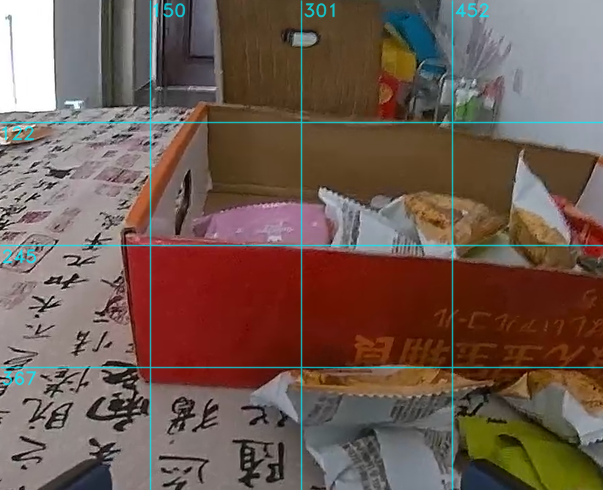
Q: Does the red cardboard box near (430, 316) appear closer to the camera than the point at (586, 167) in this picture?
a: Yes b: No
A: a
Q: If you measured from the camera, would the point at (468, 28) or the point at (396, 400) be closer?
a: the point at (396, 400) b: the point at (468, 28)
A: a
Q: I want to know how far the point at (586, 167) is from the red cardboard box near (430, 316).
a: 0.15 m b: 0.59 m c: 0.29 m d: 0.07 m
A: c
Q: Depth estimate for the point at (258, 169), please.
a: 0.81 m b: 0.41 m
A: b
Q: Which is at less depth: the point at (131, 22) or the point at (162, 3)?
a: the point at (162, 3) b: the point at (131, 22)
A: b
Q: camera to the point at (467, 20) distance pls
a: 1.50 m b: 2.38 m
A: b
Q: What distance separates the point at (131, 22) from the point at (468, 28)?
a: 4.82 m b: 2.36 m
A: b
